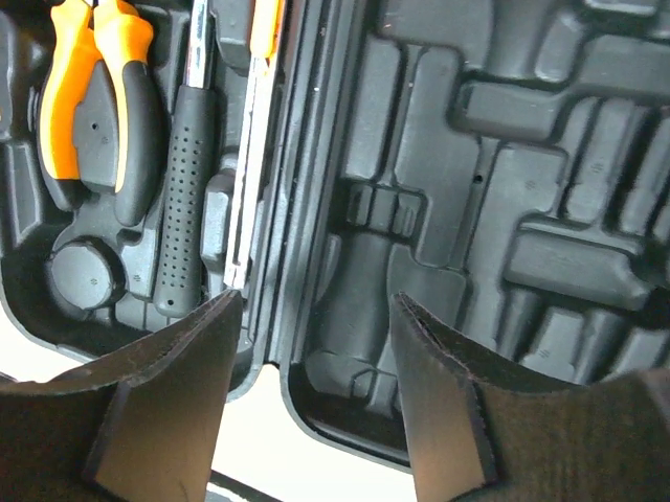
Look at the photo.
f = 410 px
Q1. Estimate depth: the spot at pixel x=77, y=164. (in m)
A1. around 0.189 meters

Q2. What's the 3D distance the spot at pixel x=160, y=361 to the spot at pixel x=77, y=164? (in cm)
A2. around 14.8 centimeters

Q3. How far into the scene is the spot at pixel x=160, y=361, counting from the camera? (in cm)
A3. around 8.4 centimeters

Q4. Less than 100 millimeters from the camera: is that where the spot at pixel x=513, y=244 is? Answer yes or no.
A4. no

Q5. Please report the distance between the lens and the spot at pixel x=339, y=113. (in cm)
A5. around 15.3 centimeters

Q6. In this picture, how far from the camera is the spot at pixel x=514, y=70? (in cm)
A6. around 14.3 centimeters

